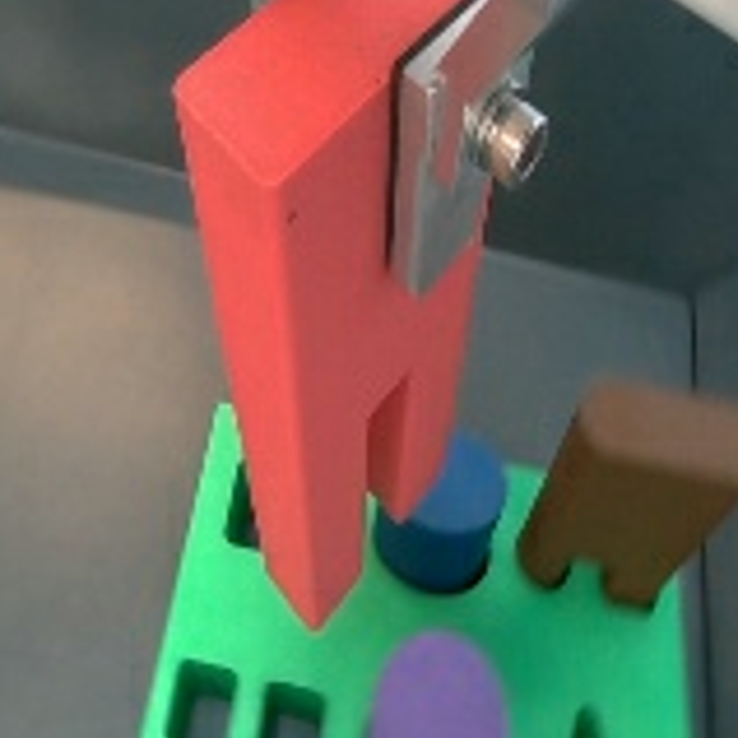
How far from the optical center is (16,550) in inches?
15.06

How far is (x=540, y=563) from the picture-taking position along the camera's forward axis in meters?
0.33

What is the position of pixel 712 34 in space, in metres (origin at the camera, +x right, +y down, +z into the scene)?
(0.180, -0.132, 0.380)

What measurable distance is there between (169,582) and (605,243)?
1.001 feet

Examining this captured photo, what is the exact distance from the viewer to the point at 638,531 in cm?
29.1

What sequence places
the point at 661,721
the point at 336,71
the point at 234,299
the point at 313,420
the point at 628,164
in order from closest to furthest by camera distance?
the point at 336,71 < the point at 234,299 < the point at 313,420 < the point at 661,721 < the point at 628,164

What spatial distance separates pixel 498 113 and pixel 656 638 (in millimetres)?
273

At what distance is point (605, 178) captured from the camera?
439 millimetres

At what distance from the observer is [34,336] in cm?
43.5

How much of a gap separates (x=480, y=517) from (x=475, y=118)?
197 millimetres

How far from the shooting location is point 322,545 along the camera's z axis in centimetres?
20.4

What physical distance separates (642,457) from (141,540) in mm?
260

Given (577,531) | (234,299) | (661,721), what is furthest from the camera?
(661,721)

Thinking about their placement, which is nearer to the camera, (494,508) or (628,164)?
(494,508)

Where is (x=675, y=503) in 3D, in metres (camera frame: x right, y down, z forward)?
(0.113, 0.037, 0.273)

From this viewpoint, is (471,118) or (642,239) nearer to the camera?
(471,118)

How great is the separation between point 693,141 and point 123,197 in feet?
1.18

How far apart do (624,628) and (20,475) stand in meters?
0.32

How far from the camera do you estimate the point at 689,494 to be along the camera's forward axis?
0.27 meters

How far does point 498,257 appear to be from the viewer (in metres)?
0.48

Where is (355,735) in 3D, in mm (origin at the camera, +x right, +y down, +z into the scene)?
(-6, 117, 311)

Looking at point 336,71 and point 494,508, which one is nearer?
point 336,71

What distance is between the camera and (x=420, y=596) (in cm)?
33.7
